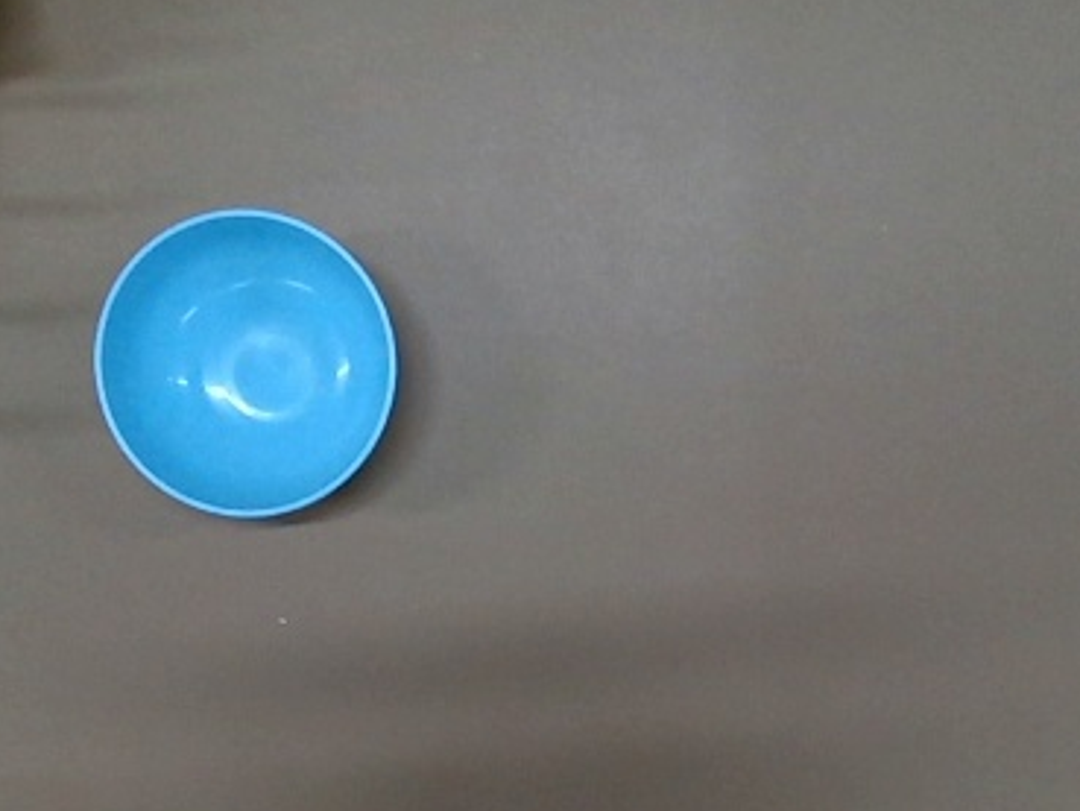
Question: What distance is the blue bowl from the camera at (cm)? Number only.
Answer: 54.3

